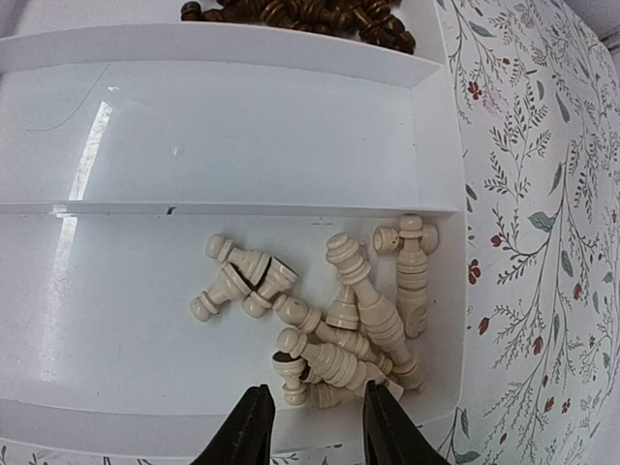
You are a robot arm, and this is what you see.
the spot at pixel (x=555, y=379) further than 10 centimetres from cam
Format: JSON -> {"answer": true}
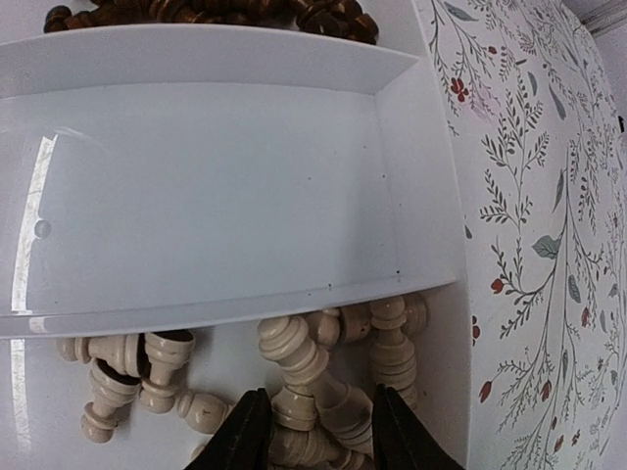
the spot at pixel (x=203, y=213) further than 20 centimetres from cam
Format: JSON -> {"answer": false}
